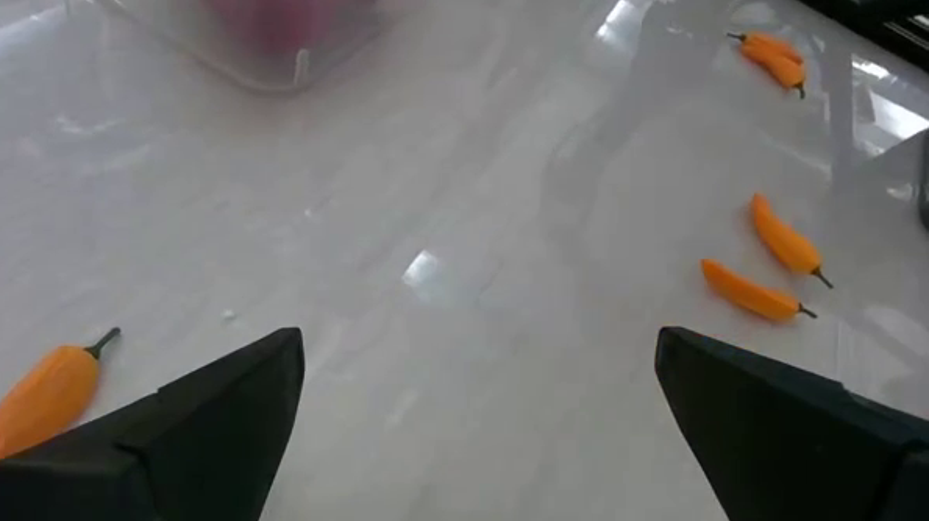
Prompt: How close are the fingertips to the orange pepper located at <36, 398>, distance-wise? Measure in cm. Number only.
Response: 13.1

